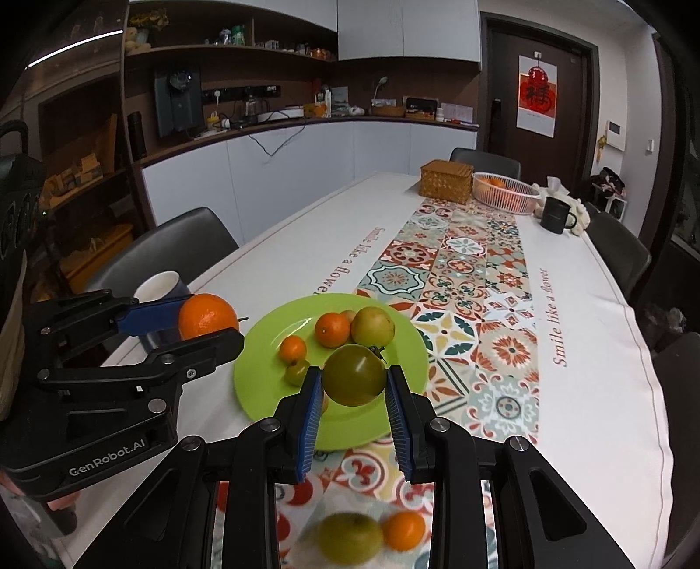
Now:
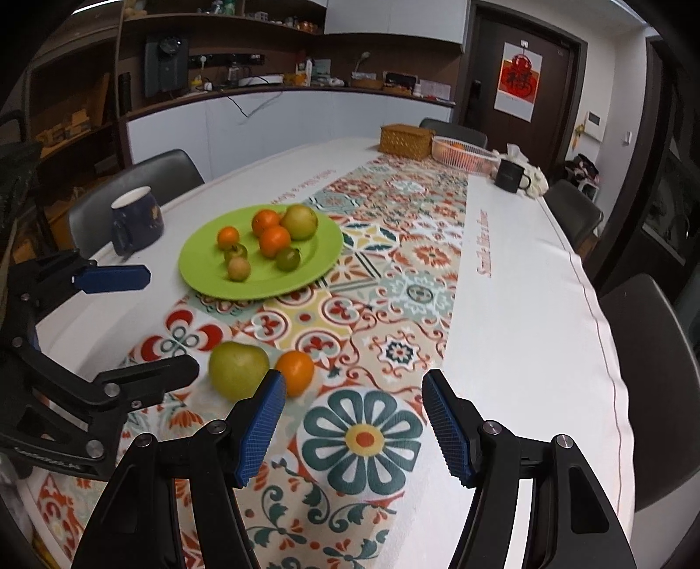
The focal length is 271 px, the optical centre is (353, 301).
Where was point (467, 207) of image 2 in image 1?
[527, 267]
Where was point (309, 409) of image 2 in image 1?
[418, 554]
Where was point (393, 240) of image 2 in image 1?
[471, 334]
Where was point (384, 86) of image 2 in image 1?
[406, 113]
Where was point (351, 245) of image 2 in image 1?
[431, 349]
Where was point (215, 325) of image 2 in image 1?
hidden
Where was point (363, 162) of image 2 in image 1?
[409, 213]
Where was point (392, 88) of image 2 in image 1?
[414, 114]
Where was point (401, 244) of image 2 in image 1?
[480, 340]
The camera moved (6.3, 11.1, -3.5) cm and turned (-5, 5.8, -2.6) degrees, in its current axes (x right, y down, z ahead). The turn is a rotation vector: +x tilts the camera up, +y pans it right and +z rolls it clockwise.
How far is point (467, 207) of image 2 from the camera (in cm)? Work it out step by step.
Same point in image 1: (527, 267)
Lens distortion: too large to triangulate
Depth by eye: about 53.0 cm
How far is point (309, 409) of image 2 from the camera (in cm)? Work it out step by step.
Same point in image 1: (418, 554)
Lens distortion: too large to triangulate
Depth by eye: about 19.9 cm
